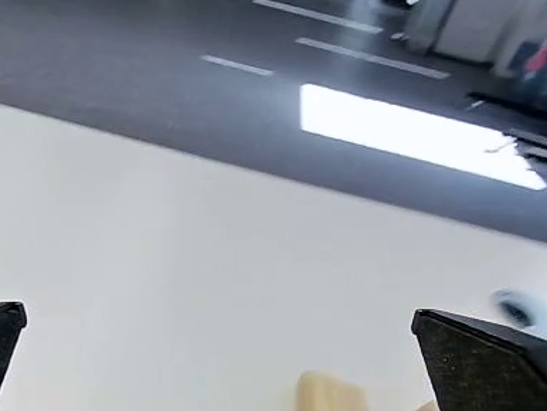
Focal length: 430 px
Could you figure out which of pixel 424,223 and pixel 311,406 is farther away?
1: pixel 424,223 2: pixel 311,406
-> 1
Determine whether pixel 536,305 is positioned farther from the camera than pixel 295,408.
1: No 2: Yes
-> 2
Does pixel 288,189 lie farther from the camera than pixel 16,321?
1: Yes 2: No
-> 1
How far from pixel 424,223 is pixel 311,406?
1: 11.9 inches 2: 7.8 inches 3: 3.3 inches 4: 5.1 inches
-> 1
